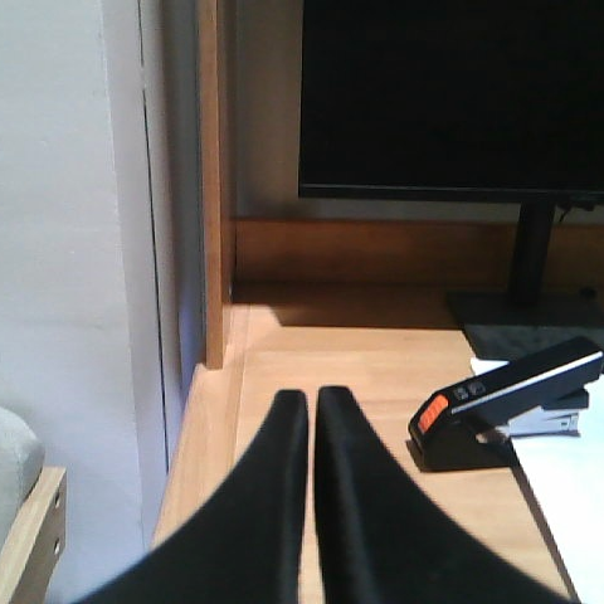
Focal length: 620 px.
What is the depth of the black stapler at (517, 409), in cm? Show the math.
Actual span ≈ 13.8 cm
Opposite edges: (418, 449), (594, 380)
Span in the image = sqrt((594 - 418)^2 + (449 - 380)^2) = 189 px
Distance from the camera = focal length * actual span / span in the image = 620 * 13.8 / 189 = 45.3 cm
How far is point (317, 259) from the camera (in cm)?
77.4
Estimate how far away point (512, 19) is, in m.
0.530
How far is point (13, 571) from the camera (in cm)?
44.1
